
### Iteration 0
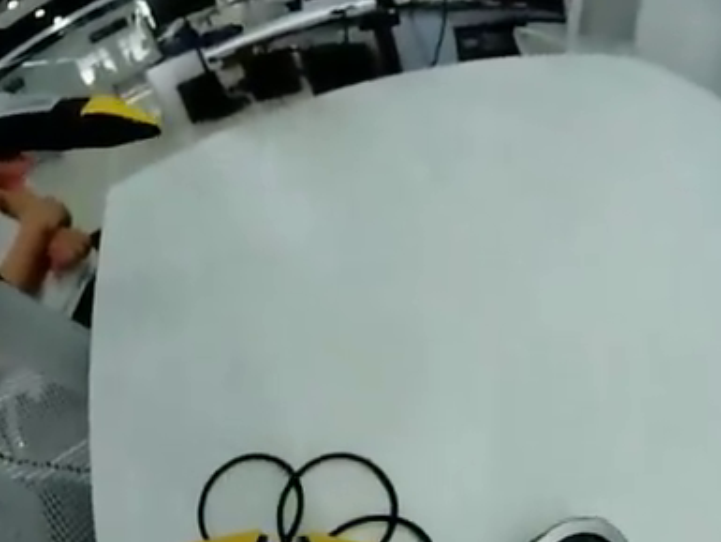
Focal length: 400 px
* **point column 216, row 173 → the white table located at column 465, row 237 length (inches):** 10

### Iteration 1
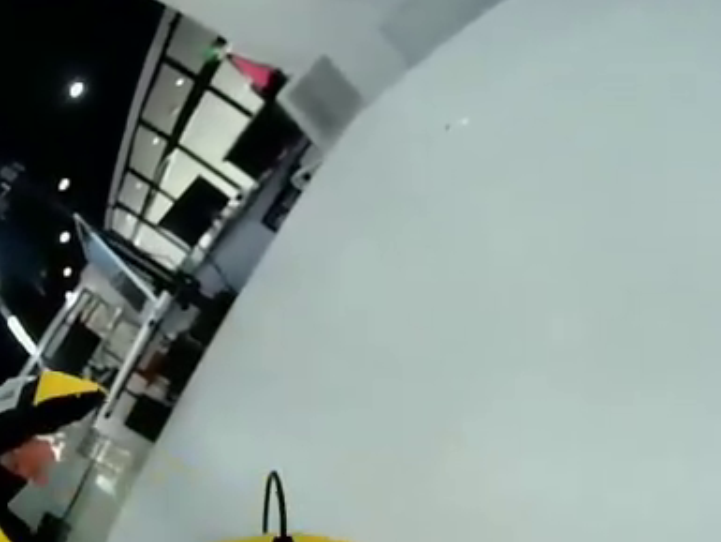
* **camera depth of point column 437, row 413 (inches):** 7
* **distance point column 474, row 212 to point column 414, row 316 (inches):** 3
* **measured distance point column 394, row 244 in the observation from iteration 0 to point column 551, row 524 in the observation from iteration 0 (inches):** 6
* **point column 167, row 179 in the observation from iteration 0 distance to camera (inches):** 15
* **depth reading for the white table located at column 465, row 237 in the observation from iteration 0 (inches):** 9
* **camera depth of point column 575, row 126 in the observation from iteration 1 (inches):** 9
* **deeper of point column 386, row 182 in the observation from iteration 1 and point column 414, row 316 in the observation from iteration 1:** point column 386, row 182 in the observation from iteration 1
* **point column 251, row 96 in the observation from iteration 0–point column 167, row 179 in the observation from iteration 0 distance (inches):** 138
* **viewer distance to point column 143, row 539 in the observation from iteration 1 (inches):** 12
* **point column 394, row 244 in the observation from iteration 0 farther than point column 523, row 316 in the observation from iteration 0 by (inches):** 2
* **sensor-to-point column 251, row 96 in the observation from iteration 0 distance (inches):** 135
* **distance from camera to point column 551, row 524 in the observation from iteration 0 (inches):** 4
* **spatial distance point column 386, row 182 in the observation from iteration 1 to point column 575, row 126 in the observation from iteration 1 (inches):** 10
